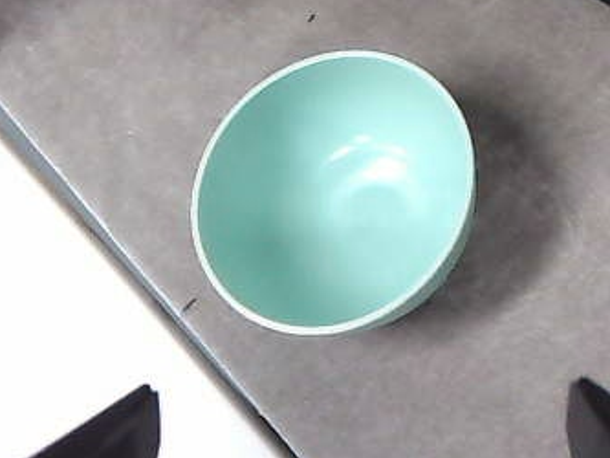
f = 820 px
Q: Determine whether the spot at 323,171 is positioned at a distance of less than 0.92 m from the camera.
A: yes
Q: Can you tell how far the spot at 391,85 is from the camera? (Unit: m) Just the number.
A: 0.342
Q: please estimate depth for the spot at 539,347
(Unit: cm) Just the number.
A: 32.7
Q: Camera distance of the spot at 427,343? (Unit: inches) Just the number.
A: 13.7
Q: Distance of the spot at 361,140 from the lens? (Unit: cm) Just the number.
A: 37.6
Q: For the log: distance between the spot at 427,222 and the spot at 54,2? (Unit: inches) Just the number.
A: 11.1
